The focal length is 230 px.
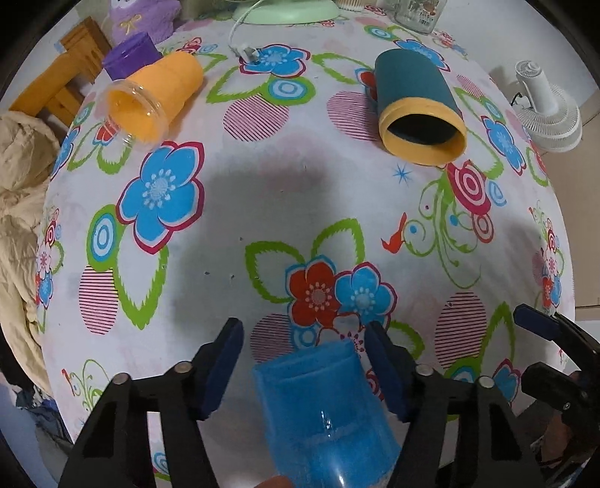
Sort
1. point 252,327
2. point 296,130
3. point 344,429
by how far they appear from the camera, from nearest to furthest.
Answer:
point 344,429 < point 252,327 < point 296,130

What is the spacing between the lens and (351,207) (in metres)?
0.15

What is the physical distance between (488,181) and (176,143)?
0.29m

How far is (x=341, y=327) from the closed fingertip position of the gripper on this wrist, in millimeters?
26

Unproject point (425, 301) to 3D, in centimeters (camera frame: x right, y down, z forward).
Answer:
(8.5, 2.7, 14.1)

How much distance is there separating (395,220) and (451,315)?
8.1 centimetres

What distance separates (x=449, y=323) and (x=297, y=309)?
0.367ft

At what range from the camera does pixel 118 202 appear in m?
0.14

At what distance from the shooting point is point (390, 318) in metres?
0.14

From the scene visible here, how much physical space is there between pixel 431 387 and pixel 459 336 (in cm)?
10.4

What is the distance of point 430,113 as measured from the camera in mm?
105

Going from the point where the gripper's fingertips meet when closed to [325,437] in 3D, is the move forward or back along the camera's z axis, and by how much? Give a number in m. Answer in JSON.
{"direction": "back", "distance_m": 0.045}

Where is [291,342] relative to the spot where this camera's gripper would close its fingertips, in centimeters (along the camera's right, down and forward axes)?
(-0.6, 1.5, 0.5)

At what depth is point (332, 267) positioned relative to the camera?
0.468 feet

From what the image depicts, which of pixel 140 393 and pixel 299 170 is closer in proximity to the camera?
pixel 140 393

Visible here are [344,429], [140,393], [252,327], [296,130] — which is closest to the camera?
[140,393]

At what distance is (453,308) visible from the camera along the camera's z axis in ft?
0.46

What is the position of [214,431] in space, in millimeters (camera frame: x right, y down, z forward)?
(-62, 120, 123)

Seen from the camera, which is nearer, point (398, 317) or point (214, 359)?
point (214, 359)

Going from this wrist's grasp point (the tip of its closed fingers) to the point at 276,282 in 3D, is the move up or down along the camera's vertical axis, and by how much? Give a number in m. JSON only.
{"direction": "up", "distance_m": 0.022}

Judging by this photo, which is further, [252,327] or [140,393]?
[252,327]

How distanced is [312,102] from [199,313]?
0.19 m

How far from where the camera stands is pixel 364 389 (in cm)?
9.9

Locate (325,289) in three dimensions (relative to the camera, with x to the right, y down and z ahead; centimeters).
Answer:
(1.4, 1.7, 14.1)

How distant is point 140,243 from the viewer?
14.0cm

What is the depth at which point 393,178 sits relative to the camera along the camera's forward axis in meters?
0.15

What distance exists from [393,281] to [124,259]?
0.643 feet
